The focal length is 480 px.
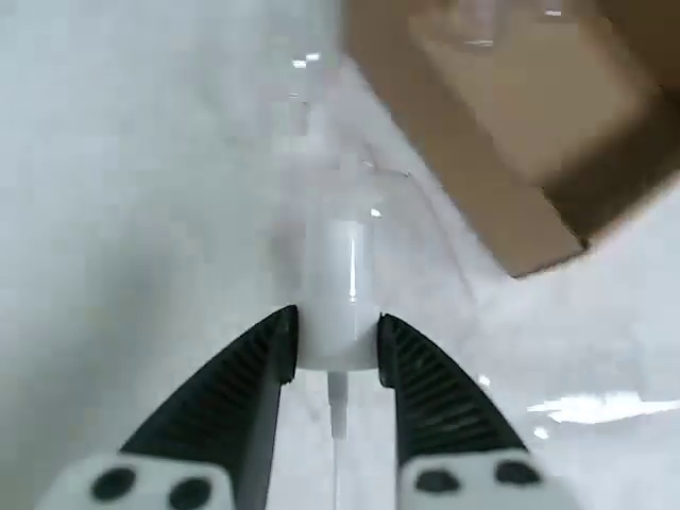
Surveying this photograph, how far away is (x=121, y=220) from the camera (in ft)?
0.71

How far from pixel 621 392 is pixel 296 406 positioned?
0.17m

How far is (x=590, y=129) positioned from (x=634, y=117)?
0.04 metres

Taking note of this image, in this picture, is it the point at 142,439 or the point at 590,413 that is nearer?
the point at 142,439

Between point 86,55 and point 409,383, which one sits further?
point 86,55

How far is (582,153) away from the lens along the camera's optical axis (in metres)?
0.28

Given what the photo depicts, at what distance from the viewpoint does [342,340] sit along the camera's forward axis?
13.4cm

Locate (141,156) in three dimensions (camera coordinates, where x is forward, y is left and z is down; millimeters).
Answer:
(226, 98, -47)

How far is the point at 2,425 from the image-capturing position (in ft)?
0.63

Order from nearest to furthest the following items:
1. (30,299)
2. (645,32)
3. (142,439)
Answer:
(142,439), (30,299), (645,32)

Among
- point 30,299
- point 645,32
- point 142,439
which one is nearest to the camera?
point 142,439

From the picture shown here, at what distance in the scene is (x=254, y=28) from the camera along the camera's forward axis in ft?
0.85

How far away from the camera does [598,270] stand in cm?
26.3

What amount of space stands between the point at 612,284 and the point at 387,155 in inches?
5.59

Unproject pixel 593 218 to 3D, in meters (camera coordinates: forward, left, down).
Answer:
(0.266, -0.134, -0.021)

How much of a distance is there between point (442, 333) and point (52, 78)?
22.3cm

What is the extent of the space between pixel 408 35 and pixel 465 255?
0.11 m

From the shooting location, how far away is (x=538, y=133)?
0.28 m

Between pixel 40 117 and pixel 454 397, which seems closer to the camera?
pixel 454 397

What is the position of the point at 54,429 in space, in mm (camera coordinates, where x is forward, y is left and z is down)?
(196, 121, 71)

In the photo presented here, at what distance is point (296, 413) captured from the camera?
8.43 inches

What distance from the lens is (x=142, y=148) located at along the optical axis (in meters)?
0.23

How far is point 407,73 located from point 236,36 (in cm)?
9.5
